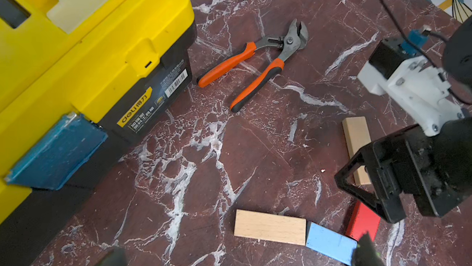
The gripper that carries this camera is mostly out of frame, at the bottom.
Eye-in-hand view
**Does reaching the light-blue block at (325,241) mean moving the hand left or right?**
Right.

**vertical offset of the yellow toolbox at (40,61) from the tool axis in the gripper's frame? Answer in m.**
Up by 0.042 meters.

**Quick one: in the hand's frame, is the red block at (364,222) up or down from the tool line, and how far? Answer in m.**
Down by 0.163 meters.

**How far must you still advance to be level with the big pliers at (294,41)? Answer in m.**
0.345 meters.

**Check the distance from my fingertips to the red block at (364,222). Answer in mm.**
282 millimeters.

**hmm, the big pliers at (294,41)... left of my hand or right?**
Right.

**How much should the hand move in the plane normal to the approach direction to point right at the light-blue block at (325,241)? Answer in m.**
Right by 0.111 meters; down by 0.176 meters.

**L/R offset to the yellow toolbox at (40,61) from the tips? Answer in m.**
Left by 0.149 meters.

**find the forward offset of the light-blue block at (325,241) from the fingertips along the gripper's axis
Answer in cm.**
14.5 centimeters.

